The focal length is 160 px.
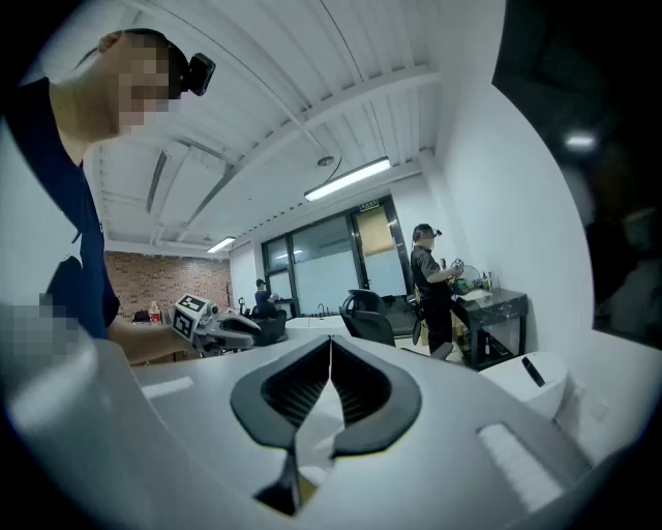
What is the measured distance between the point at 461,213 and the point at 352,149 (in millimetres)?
1689

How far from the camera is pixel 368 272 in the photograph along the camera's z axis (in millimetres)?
2910

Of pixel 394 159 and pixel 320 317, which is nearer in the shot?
pixel 394 159

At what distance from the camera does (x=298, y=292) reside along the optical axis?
11.719 feet

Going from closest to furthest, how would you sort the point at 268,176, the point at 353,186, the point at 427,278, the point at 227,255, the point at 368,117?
the point at 427,278
the point at 368,117
the point at 268,176
the point at 353,186
the point at 227,255

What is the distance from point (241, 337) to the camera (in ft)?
0.923

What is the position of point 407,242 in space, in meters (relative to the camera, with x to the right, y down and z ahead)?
(1.169, -0.266, 2.324)

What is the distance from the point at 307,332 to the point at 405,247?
83.74 inches

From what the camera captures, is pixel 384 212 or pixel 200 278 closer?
pixel 384 212

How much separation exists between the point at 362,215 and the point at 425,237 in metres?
1.820

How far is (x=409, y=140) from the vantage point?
1.746m

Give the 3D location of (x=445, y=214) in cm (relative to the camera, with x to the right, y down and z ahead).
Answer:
(152.2, -60.7, 181.0)

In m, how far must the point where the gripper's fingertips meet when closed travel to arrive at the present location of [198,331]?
0.319

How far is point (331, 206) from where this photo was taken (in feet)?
9.548

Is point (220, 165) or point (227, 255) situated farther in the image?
point (227, 255)

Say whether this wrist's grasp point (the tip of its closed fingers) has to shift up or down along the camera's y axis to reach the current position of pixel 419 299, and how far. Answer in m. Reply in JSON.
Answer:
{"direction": "down", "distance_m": 0.334}

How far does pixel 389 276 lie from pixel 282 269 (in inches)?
98.90

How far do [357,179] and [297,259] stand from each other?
2355mm

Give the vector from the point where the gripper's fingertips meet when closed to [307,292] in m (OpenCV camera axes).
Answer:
(-0.562, 0.687, 3.338)

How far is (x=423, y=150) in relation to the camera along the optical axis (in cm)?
193.7

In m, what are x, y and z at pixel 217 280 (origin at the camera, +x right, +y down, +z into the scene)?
(-3.273, 0.581, 3.831)

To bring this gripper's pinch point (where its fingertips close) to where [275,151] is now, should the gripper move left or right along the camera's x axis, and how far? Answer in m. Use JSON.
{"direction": "left", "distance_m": 0.623}

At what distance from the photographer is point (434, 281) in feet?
3.757

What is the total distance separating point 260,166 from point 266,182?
0.384 meters

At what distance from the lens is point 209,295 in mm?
3514

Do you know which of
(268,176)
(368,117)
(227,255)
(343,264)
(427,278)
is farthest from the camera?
(227,255)

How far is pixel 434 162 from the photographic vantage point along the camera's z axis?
1864mm
